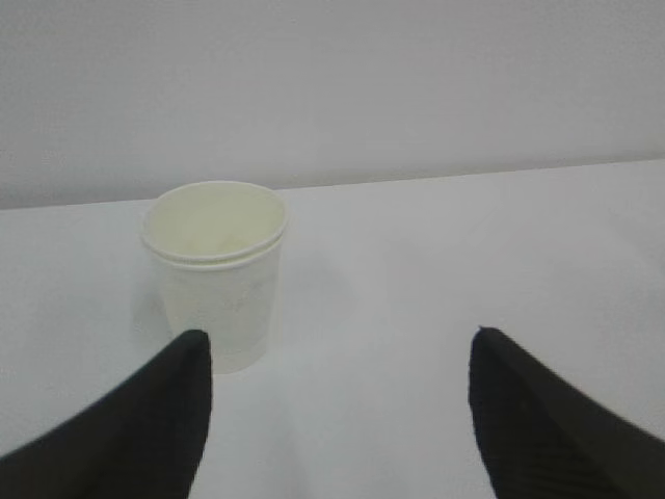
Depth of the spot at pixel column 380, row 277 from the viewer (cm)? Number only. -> 37.7
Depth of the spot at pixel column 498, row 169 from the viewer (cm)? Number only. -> 56.7
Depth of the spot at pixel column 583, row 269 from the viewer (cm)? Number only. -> 40.5
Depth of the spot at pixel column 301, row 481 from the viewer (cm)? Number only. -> 23.9
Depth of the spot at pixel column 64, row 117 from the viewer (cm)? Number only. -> 41.1
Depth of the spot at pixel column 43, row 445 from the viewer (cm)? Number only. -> 7.2
